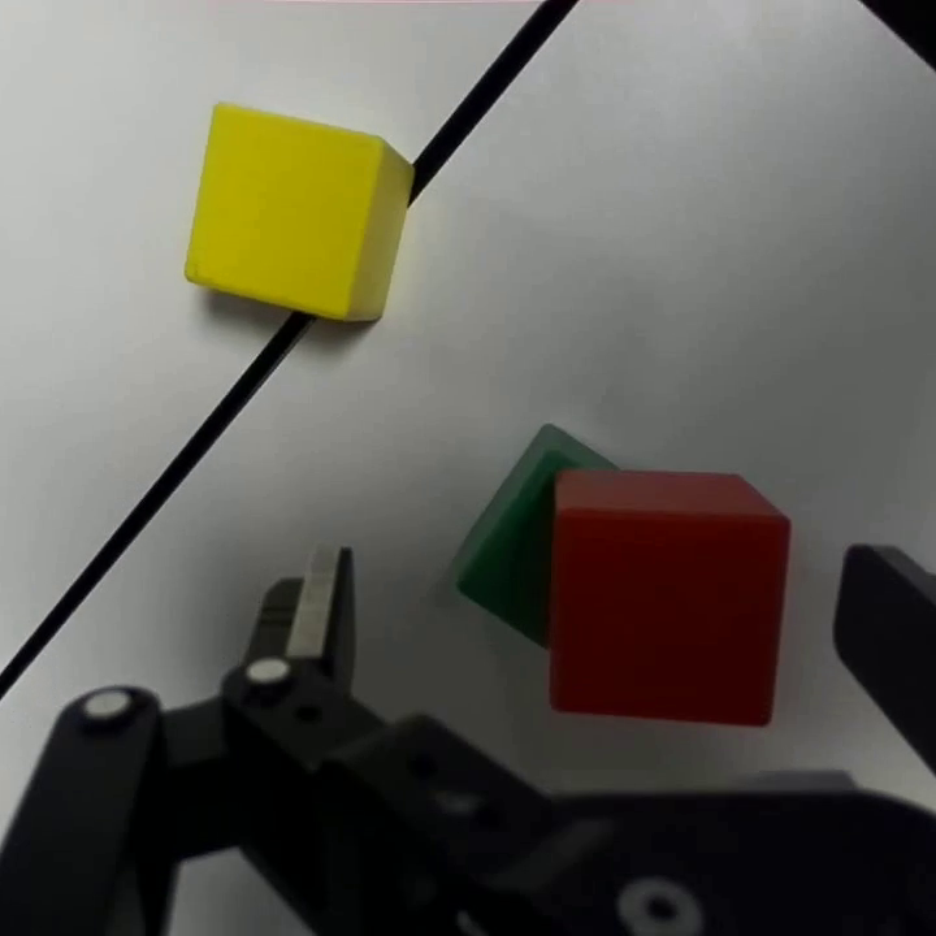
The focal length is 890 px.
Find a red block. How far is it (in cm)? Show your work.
Position in the image: (671, 541)
Edge pixels: (553, 591), (783, 602)
Apparent size = sqrt((783 - 553)^2 + (602 - 591)^2) = 230 px
Real size: about 5.0 cm
Distance = focal length * real size / apparent size = 890 * 5.0 / 230 = 19.3 cm
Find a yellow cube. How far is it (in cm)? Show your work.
Position in the image: (302, 203)
Edge pixels: (278, 304), (318, 124)
Apparent size = sqrt((318 - 278)^2 + (304 - 124)^2) = 184 px
Real size: about 4.9 cm
Distance = focal length * real size / apparent size = 890 * 4.9 / 184 = 23.7 cm
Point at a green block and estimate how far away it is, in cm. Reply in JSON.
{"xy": [505, 560], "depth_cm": 25.3}
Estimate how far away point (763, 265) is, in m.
0.274
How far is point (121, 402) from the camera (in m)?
0.314
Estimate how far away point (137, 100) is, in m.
0.293
